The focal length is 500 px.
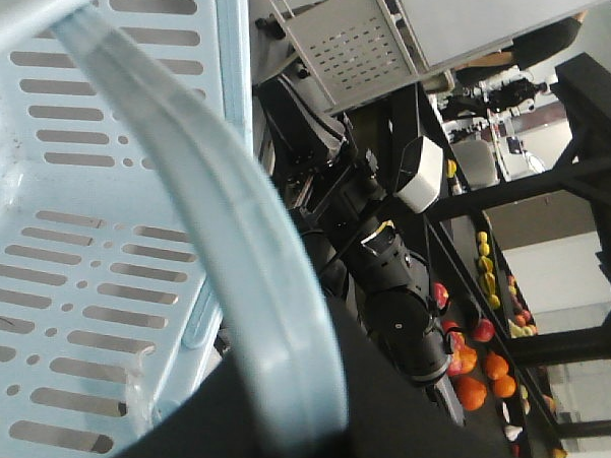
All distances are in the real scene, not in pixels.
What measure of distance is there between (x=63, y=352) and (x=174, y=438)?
0.230 metres

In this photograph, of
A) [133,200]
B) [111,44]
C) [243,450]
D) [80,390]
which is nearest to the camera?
[243,450]

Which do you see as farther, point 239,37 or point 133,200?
point 133,200

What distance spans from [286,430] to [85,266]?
0.889 feet

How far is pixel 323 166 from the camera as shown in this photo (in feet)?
1.292

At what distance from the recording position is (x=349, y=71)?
204.9 centimetres

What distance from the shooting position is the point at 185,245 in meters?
0.345

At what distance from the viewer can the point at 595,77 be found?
4.336 ft

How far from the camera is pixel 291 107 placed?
380 millimetres

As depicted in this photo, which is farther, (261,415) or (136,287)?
(136,287)

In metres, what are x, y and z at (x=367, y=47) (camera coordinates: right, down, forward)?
(0.243, -0.714, 1.956)

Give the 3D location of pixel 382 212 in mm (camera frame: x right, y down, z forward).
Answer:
(62, -13, 402)

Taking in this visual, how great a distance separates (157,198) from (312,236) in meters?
0.145

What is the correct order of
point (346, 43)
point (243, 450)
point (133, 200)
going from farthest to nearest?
point (346, 43) → point (133, 200) → point (243, 450)

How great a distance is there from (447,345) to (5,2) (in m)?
0.460

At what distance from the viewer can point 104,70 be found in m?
0.093

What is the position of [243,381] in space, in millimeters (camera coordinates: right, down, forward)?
(-10, 24, 80)

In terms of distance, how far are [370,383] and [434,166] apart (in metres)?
0.329

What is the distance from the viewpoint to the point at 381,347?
0.468 m

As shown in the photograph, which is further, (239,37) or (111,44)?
(239,37)

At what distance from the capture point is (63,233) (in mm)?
331

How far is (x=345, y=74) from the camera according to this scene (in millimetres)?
2065

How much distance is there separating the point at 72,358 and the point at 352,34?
6.149 ft
